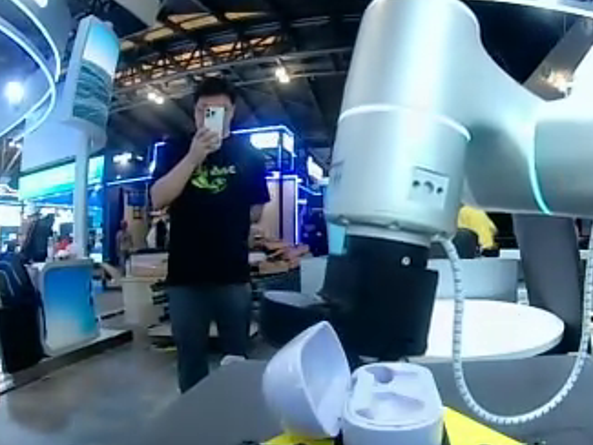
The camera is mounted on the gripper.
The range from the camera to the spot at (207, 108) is 4.9 feet.
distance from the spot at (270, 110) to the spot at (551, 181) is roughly 22.3 feet
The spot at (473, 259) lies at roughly 4.2 feet from the camera.
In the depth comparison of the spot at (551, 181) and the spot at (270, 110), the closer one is the spot at (551, 181).
